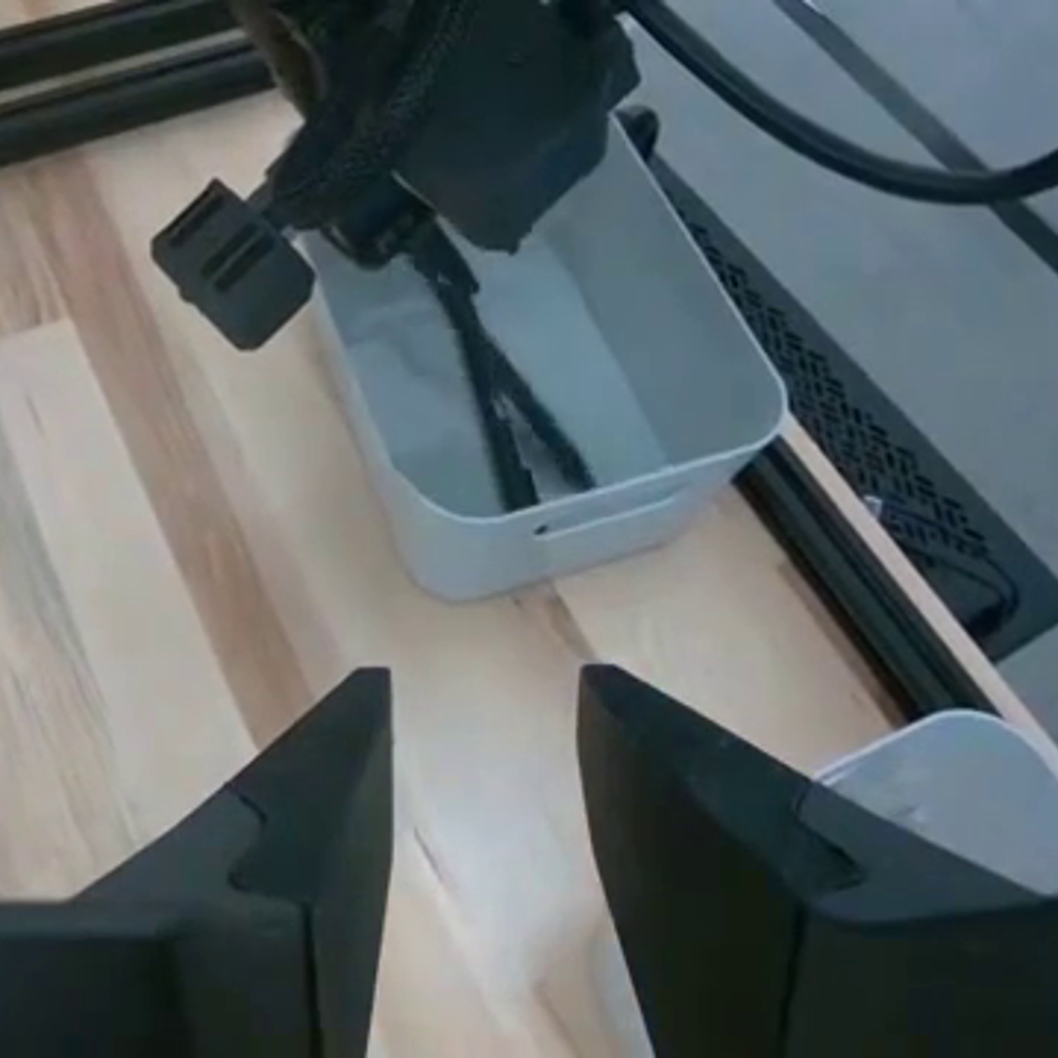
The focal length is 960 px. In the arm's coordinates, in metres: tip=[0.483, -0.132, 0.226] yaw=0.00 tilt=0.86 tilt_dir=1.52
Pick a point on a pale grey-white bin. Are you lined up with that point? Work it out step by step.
Pale grey-white bin: pixel (609, 312)
Where the gripper would land if lowered vertically: (384, 928)
Offset right in the picture ~ 0.097 m
Offset up in the picture ~ 0.257 m
Picture right, in the arm's axes = (cos(yaw), sin(yaw)) = (cos(0.00), sin(0.00)) = (1.000, 0.000)
Picture up, in the arm's axes = (-sin(yaw), cos(yaw)) = (0.000, 1.000)
Move = offset right * picture right + offset up * picture up = 0.097 * (1.000, 0.000) + 0.257 * (0.000, 1.000) = (0.097, 0.257) m
Target = tip + move = (0.483, -0.132) + (0.097, 0.257) = (0.580, 0.125) m
Length of the move = sqrt(0.097**2 + 0.257**2) = 0.275 m
Lined up (within 0.02 m)? 0.275 >= 0.02, so no
